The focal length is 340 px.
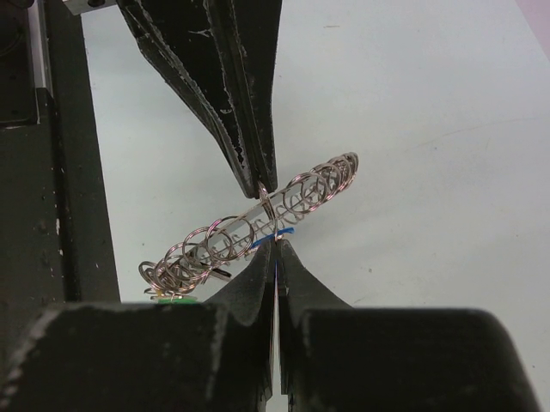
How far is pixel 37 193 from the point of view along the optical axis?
0.31 metres

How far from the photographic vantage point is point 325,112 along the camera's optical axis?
0.42 meters

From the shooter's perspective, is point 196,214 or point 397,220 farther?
point 397,220

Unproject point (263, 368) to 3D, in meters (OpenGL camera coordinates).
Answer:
(-0.003, -0.027, -0.057)

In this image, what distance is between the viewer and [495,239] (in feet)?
1.36

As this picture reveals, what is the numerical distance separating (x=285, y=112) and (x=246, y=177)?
28.9cm

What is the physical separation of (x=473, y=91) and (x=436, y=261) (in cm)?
27.8

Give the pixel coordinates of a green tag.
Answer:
(175, 300)

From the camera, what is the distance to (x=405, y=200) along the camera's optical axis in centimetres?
40.4

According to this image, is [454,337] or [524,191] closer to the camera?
[454,337]

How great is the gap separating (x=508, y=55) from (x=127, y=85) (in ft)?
1.88

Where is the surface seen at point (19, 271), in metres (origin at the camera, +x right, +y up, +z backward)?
(-0.223, -0.054, -0.285)

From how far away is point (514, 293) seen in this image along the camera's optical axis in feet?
1.30

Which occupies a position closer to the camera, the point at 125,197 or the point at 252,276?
the point at 252,276

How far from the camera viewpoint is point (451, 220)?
0.41 metres

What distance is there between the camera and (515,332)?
38.0 cm

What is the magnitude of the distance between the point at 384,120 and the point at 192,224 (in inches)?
10.94

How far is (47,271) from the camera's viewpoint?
11.47 inches
